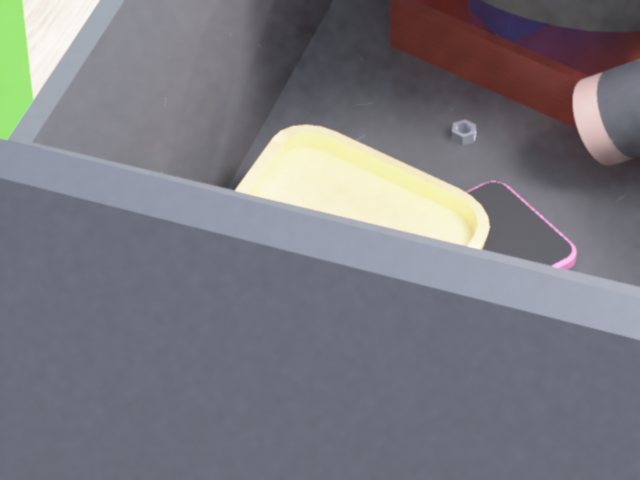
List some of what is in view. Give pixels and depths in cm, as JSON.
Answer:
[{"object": "nut", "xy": [463, 136], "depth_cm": 147.3}]

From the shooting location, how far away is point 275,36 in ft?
4.836

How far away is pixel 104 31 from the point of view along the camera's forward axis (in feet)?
3.972

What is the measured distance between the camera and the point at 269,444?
1.021 metres

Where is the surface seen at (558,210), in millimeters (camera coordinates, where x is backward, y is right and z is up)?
(-1439, 129, 16)

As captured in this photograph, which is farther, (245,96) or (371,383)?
(245,96)

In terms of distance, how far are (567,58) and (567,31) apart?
0.025m

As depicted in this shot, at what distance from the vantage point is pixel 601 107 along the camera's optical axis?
4.614 ft

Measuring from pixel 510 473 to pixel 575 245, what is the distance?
0.449 meters

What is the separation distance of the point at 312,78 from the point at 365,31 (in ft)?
0.172

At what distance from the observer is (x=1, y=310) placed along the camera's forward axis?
3.364 feet

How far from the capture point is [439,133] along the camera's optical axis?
4.872ft

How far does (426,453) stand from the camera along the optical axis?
992mm

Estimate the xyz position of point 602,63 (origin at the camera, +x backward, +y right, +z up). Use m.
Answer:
(-1.523, 0.162, 0.101)

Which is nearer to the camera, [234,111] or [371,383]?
[371,383]

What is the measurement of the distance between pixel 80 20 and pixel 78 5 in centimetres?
2.6

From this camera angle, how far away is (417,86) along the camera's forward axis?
151.4 cm

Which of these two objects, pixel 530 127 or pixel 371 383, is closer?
pixel 371 383
